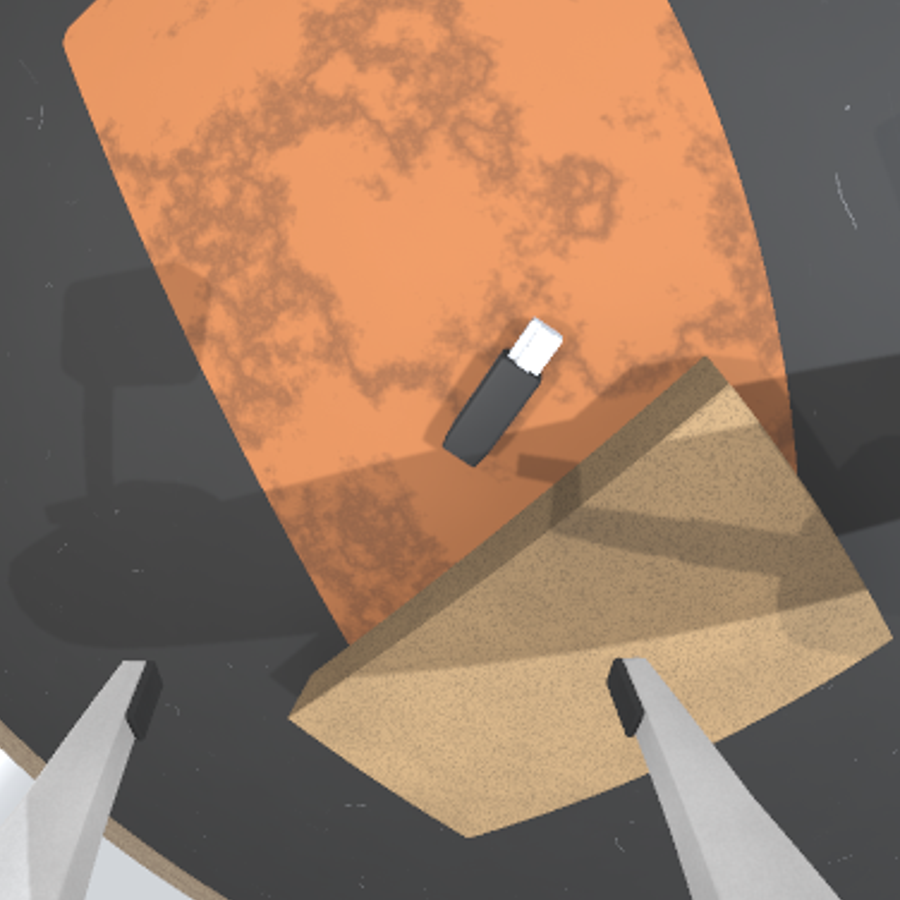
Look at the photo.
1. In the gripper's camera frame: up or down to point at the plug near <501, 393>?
up
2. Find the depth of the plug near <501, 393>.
roughly 0.182 meters
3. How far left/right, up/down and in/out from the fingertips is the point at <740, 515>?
right by 0.111 meters, up by 0.007 meters, forward by 0.050 meters
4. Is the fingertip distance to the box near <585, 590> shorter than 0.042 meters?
nope
